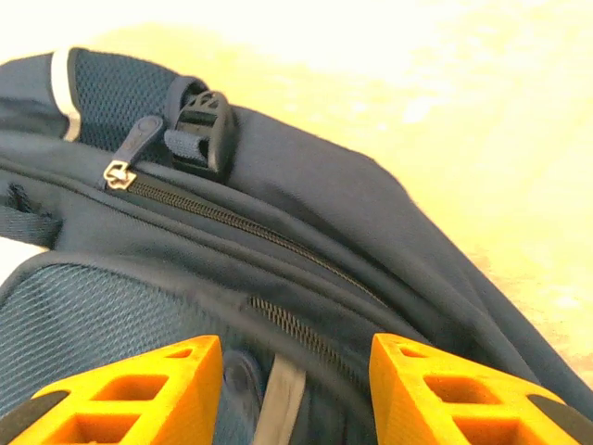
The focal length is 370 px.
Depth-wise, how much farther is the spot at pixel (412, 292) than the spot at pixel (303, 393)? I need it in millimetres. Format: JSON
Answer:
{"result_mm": 20}
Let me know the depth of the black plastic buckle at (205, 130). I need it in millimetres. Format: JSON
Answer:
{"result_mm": 154}
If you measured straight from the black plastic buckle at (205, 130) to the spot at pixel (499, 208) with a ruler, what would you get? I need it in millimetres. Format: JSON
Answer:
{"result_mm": 129}
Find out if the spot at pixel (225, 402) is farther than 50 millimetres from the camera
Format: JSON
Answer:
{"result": true}
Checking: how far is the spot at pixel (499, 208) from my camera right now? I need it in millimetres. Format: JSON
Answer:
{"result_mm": 153}
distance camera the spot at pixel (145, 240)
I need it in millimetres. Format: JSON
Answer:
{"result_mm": 137}
